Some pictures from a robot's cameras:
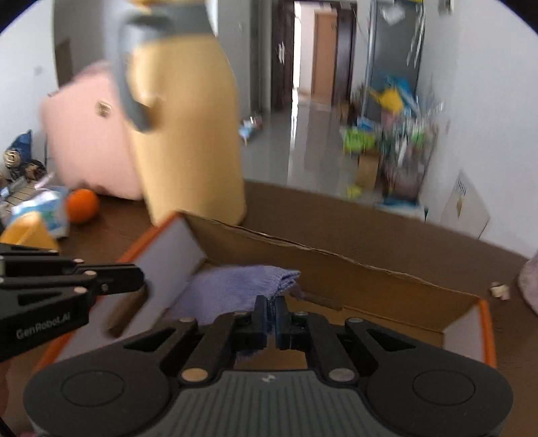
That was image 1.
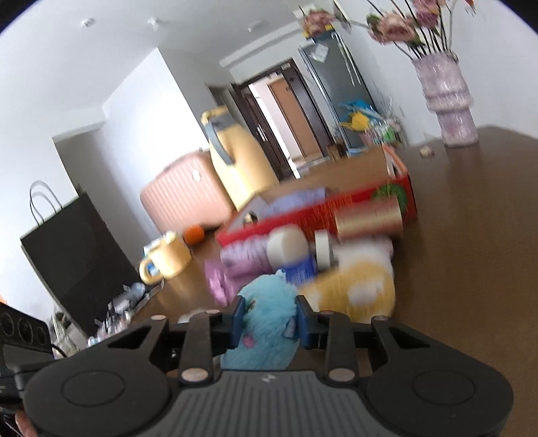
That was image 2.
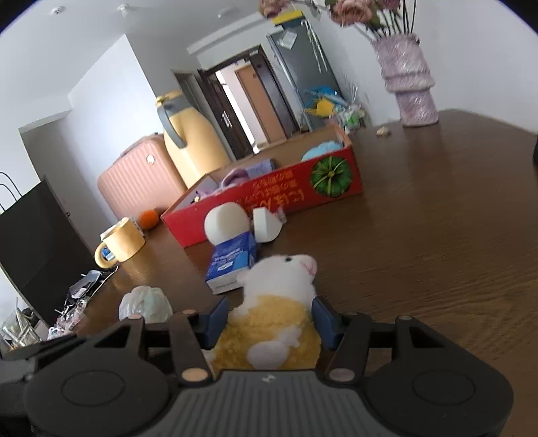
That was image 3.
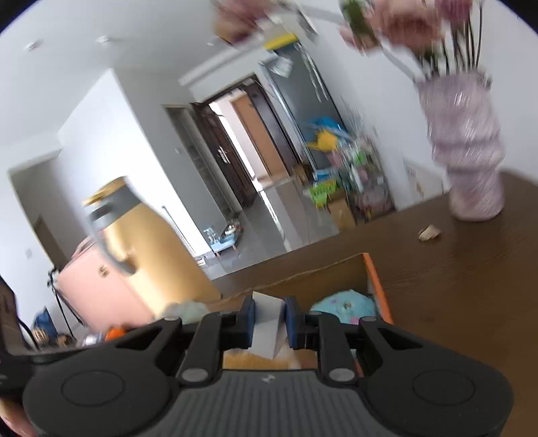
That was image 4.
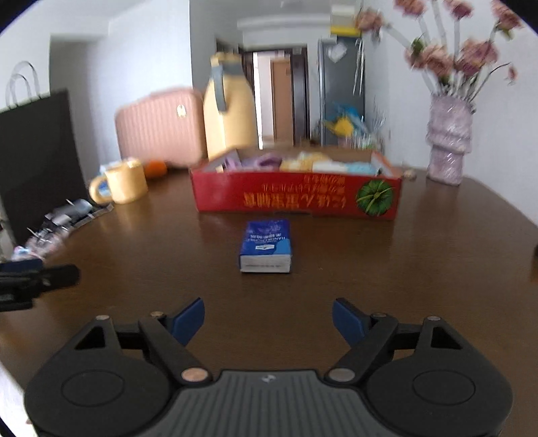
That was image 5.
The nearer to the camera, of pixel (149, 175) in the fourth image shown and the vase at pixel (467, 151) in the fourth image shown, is the vase at pixel (467, 151) in the fourth image shown.
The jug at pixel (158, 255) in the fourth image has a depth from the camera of 40 centimeters.
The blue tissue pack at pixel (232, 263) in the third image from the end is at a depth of 27 centimeters.
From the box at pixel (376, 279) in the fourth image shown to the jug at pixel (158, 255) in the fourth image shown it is 34 centimeters.
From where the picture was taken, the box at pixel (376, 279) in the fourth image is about 24 centimeters away.
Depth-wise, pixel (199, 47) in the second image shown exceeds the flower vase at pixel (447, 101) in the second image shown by 246 centimeters.
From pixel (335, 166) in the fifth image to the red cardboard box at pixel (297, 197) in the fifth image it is 9 centimeters.
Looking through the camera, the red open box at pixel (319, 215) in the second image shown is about 36 centimeters away.
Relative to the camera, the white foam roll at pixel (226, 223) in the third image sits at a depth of 33 centimeters.
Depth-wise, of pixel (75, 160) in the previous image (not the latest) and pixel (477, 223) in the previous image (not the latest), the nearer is pixel (477, 223) in the previous image (not the latest).
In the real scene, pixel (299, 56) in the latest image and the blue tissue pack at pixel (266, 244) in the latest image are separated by 492 centimeters, point to point.
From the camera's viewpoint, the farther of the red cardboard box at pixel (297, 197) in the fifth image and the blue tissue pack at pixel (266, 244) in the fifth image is the red cardboard box.
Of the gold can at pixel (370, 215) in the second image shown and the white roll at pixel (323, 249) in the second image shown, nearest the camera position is the gold can.
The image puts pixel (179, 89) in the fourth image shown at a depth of 358 centimeters.
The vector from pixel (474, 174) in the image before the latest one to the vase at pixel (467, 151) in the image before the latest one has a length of 4 centimeters.
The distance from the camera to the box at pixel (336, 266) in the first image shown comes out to 23 centimeters.
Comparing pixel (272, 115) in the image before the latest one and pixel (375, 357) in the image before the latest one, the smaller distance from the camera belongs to pixel (375, 357) in the image before the latest one.
